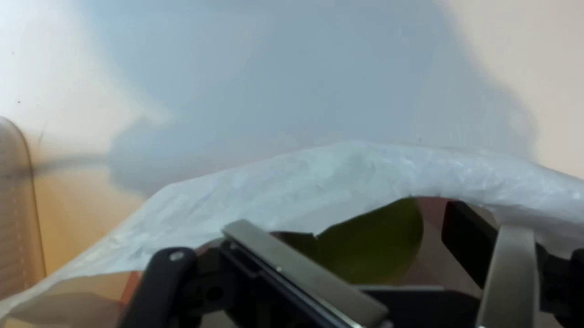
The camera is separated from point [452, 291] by 9 cm.
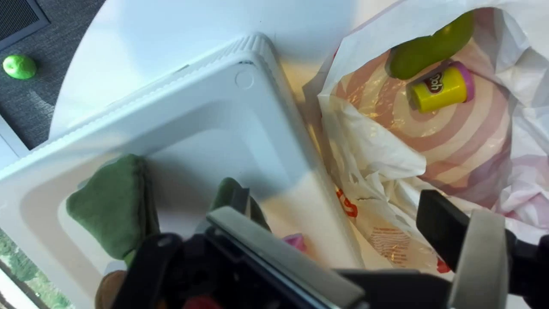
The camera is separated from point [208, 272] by 11 cm.
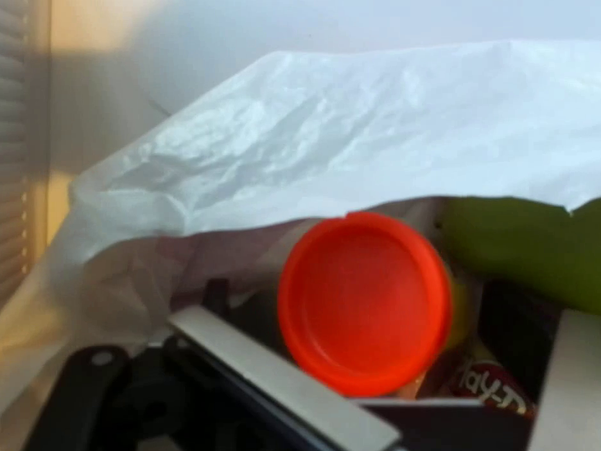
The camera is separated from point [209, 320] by 12 cm.
